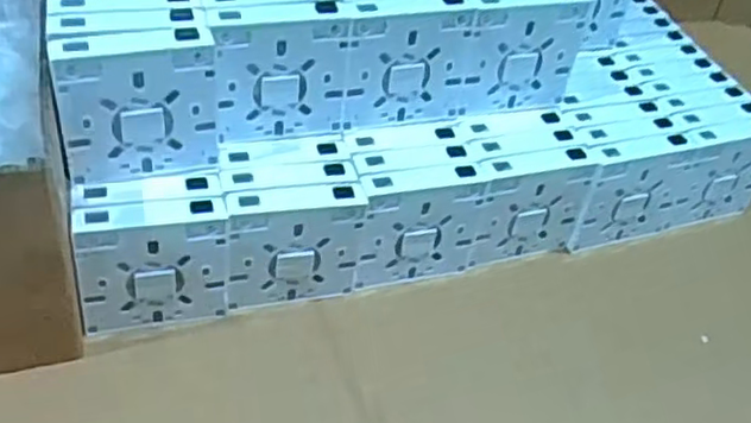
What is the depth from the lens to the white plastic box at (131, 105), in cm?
46.0
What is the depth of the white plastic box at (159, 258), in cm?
49.1
